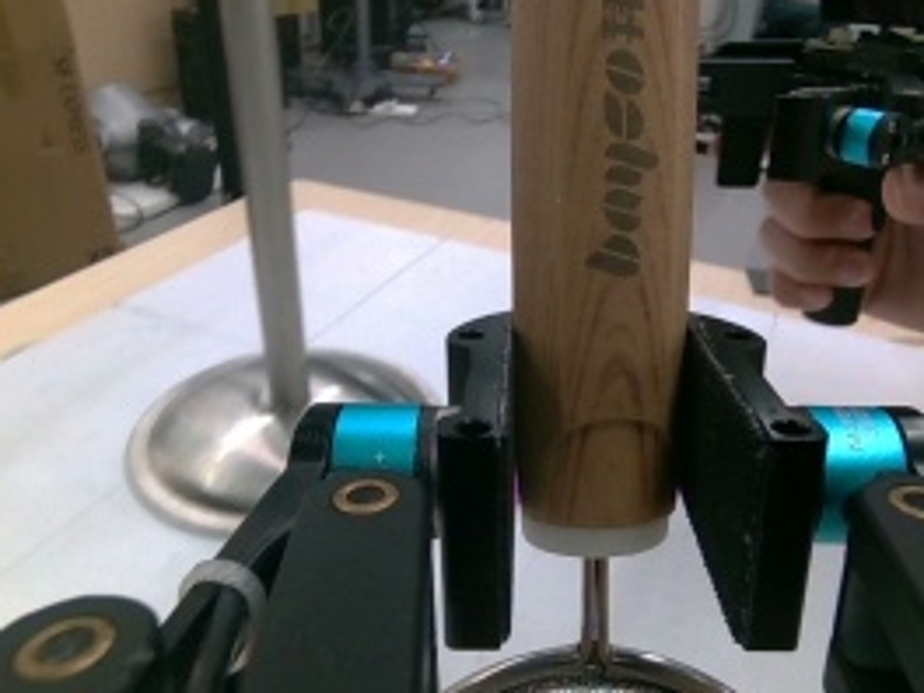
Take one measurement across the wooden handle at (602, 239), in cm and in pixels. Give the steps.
Real size ≈ 1.9 cm
Endpoints: (512, 239), (687, 239)
Apparent size = 687 − 512 = 175 px
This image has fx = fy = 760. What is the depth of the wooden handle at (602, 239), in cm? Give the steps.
Depth = focal length × real size ÷ apparent size = 760 × 1.9 ÷ 175 = 8.3 cm
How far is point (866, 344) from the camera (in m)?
0.507
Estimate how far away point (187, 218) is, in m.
2.142
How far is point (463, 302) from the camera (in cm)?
50.5
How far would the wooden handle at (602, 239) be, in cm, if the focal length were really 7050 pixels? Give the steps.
Depth = focal length × real size ÷ apparent size = 7050 × 1.9 ÷ 175 = 76.5 cm
